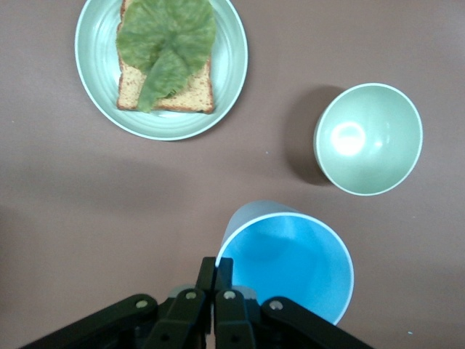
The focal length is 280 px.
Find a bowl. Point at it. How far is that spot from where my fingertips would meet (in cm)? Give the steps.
Where the fingertips would meet: at (217, 284), depth ~ 16.4 cm
Bowl: at (367, 137), depth ~ 38.0 cm
Forward = object depth - fingertip depth = 38.0 - 16.4 = 21.6 cm
Right of the fingertips ~ 19.0 cm
Down from the fingertips ~ -11.6 cm
Distance = sqrt(forward**2 + right**2 + down**2) = sqrt(21.6**2 + 19.0**2 + (-11.6)**2) = 31.0 cm
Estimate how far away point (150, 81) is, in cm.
31.6
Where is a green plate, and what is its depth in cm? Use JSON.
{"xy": [231, 65], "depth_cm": 35.1}
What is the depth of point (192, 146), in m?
0.372
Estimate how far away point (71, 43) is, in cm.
34.0
